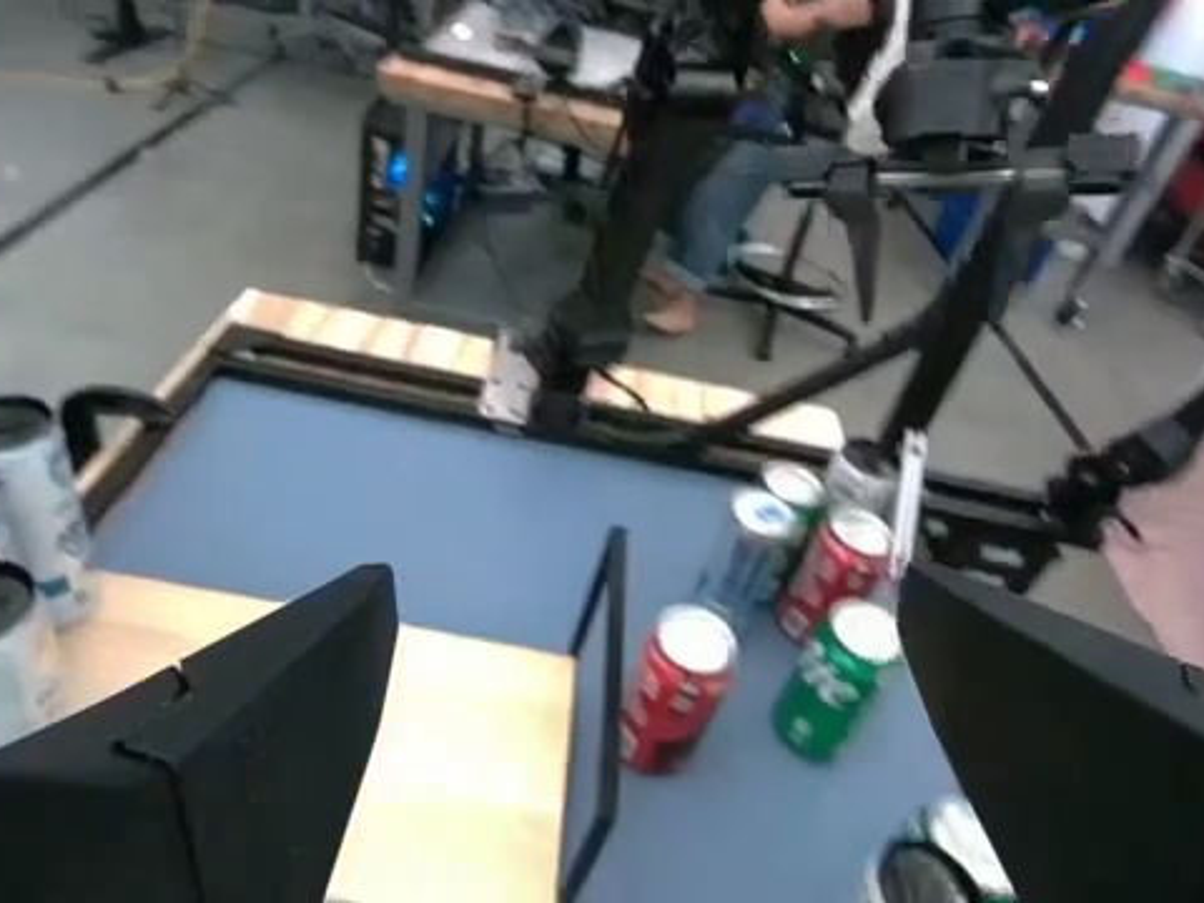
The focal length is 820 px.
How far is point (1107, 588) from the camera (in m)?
2.101
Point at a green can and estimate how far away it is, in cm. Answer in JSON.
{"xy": [831, 686], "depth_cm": 58.7}
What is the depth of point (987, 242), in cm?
75.1
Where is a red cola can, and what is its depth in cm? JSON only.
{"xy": [693, 648], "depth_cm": 54.5}
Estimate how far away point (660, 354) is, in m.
2.782
